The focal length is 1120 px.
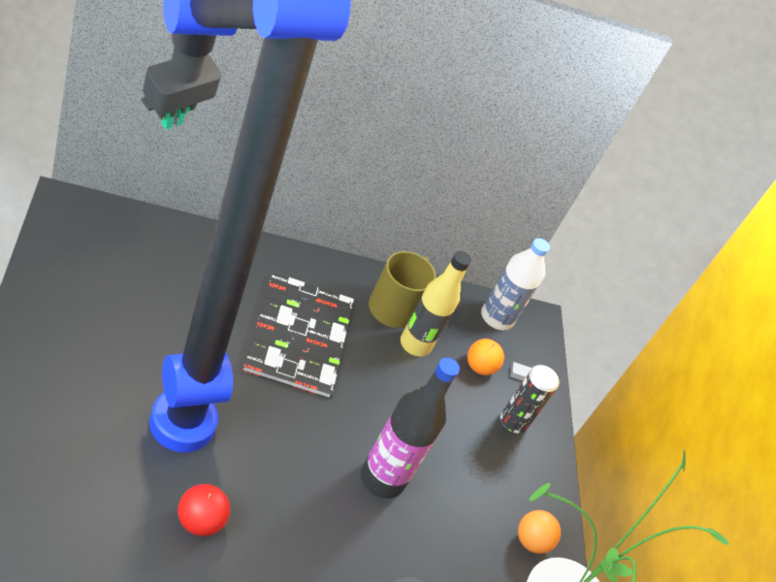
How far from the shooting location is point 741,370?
1893 mm

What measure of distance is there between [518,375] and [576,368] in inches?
45.92

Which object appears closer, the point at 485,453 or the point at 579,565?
the point at 579,565

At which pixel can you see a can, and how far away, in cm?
(529, 399), 185.2 cm

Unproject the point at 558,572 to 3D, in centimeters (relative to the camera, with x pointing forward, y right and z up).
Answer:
(162.3, 24.8, -41.0)

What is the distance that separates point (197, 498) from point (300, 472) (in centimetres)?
20.7

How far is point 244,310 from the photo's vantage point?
1.91 m

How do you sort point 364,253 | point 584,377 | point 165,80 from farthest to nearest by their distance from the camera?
point 584,377
point 364,253
point 165,80

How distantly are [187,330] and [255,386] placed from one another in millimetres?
150

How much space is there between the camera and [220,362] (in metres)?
1.58

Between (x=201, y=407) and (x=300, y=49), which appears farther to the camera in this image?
(x=201, y=407)

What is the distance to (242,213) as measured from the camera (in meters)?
1.37

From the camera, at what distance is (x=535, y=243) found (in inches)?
76.76

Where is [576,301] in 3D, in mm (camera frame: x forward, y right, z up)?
(3307, 559, -30)

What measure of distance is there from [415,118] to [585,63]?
13.09 inches

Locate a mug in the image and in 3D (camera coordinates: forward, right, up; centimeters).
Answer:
(395, 297), at (193.8, 1.3, -1.1)

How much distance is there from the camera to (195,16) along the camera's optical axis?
141.6cm

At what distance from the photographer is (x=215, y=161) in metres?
2.21

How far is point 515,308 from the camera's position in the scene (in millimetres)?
2030
